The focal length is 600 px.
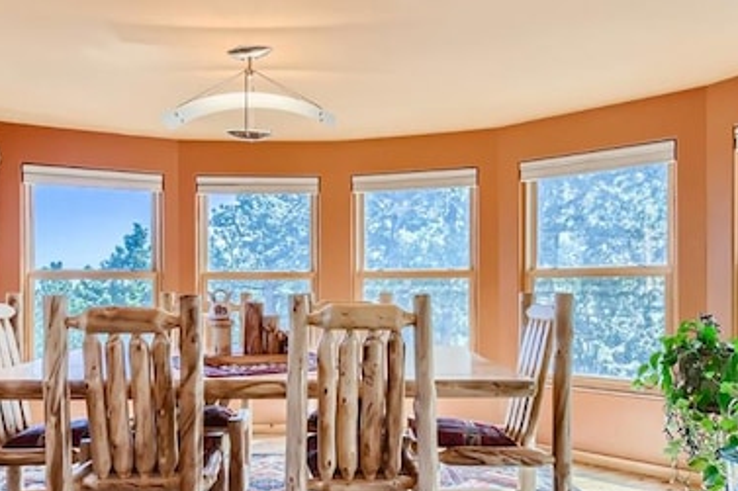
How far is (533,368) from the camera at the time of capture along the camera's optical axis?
2.59 m

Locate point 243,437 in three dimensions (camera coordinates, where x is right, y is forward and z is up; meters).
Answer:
(-0.60, 2.77, -0.92)

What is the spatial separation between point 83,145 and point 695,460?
409cm

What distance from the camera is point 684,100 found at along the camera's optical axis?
3.69 meters

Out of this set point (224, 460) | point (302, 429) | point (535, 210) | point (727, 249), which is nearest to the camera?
point (302, 429)

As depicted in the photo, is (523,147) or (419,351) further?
(523,147)

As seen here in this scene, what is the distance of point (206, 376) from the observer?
221 centimetres

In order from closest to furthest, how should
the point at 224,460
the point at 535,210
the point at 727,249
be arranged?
the point at 224,460 < the point at 727,249 < the point at 535,210

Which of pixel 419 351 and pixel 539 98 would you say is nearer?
pixel 419 351

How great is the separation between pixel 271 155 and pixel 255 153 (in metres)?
0.12

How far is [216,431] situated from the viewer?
250cm

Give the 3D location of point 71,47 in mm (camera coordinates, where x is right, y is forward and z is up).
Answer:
(-1403, 2843, 920)

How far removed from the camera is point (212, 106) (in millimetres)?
2523

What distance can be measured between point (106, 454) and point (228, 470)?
845mm

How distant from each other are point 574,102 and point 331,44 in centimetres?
174

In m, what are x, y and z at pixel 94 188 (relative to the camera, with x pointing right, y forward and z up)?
(-1.95, 4.21, 0.40)

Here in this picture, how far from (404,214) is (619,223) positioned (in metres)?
1.45

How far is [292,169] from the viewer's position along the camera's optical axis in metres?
4.51

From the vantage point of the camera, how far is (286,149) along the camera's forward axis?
4525mm

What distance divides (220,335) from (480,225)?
2.33 m

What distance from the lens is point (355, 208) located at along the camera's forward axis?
4.51 meters

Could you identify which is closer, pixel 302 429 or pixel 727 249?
pixel 302 429

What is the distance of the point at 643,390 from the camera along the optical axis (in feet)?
11.9
